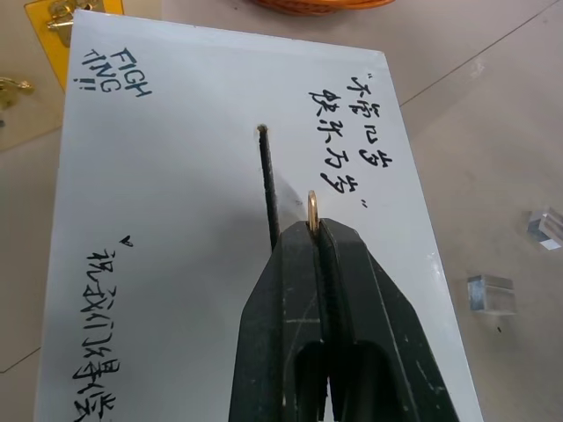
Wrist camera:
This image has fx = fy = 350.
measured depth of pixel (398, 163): 14.3 centimeters.
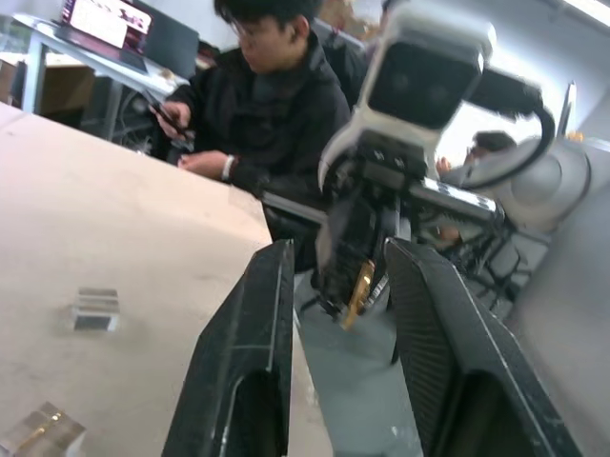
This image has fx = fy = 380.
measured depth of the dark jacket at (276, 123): 93.4 centimeters.
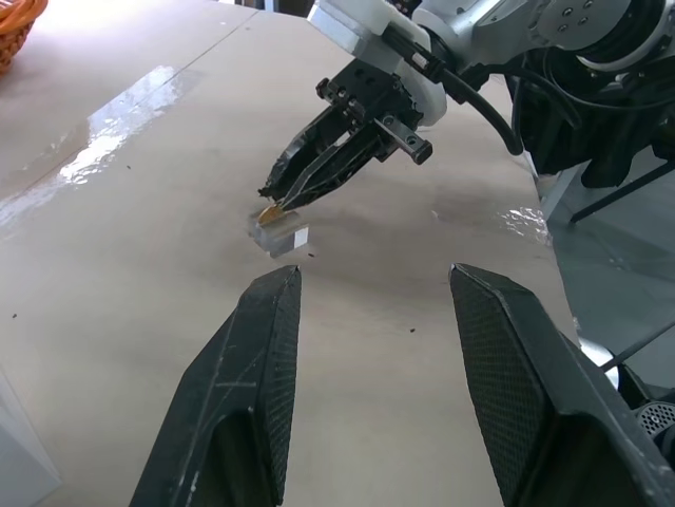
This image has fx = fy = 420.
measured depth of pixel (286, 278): 8.8 centimeters.
